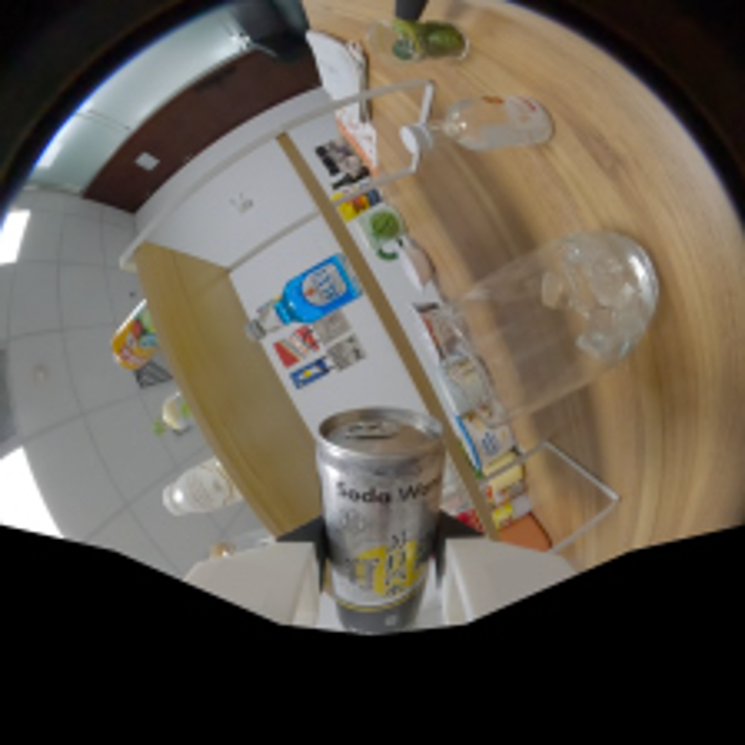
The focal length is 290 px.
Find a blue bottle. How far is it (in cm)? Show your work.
Location: (330, 284)
Endpoints: (290, 283), (312, 321)
Size in pixels = sqrt((312 - 290)**2 + (321 - 283)**2) = 44 px
Real size ~ 3.3 cm
Depth = focal length * real size / size in pixels = 290 * 3.3 / 44 = 21.8 cm
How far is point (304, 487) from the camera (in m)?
0.305
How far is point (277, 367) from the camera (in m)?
2.080
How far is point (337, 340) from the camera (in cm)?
203.4
